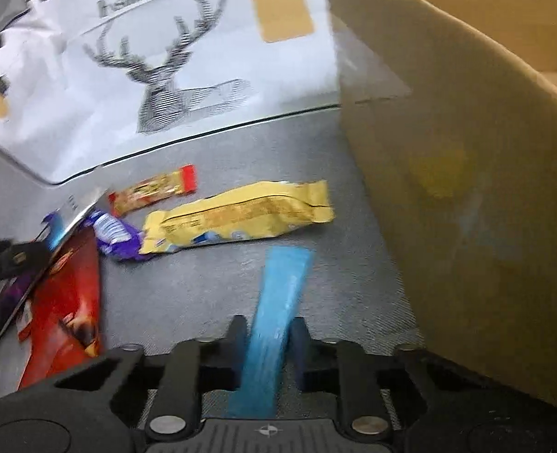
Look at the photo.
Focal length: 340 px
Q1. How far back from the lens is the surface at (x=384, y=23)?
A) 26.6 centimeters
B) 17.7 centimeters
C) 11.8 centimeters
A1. C) 11.8 centimeters

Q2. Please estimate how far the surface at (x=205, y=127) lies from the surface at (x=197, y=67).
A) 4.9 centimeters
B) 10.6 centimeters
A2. B) 10.6 centimeters

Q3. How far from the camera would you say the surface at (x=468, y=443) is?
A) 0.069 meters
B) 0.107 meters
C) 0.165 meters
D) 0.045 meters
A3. D) 0.045 meters

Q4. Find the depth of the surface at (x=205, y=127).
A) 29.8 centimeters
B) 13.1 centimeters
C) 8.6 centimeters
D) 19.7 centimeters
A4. A) 29.8 centimeters

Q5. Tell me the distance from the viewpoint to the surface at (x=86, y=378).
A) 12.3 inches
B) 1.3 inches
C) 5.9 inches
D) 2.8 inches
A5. D) 2.8 inches

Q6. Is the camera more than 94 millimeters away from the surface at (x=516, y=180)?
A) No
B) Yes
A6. A) No

